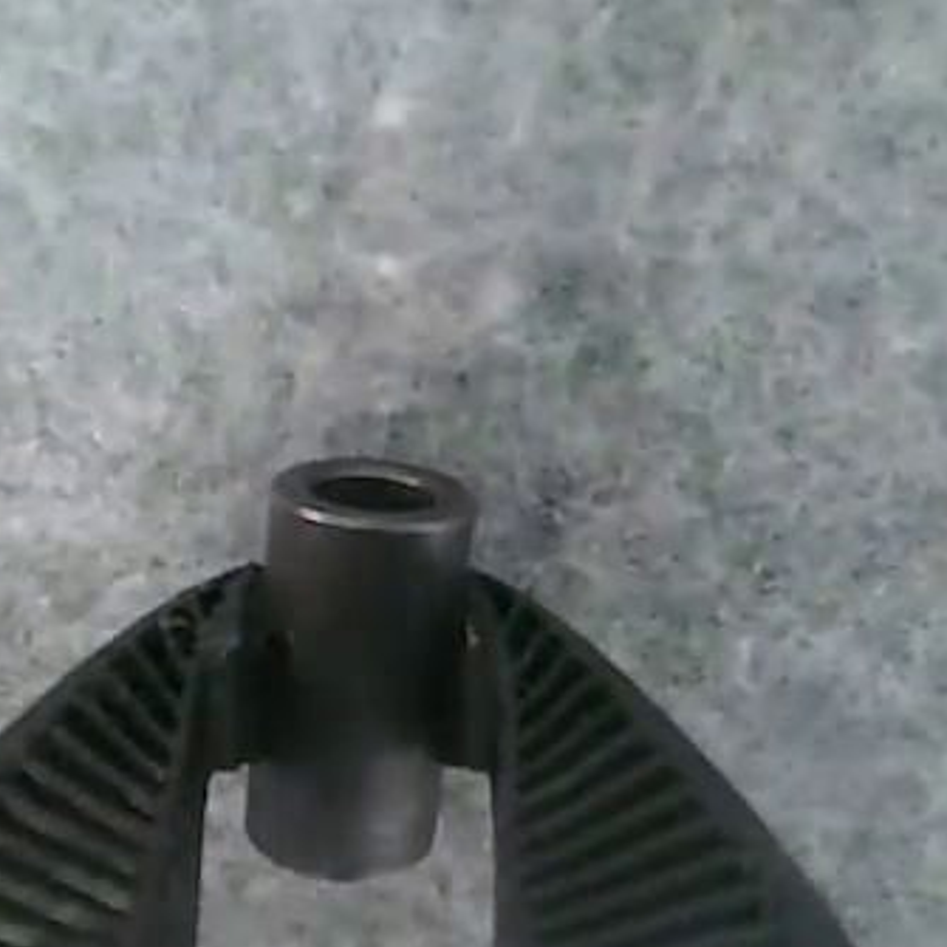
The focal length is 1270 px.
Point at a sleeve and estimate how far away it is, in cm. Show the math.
Position in the image: (354, 722)
Opposite edges: (348, 881), (358, 459)
Size in the image = √((358 − 348)² + (881 − 459)²) = 422 px
Real size ≈ 3.9 cm
Distance from the camera = focal length × real size / size in the image = 1270 × 3.9 / 422 = 11.7 cm
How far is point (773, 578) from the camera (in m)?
0.133
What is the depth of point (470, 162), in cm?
12.7
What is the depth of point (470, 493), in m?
0.120
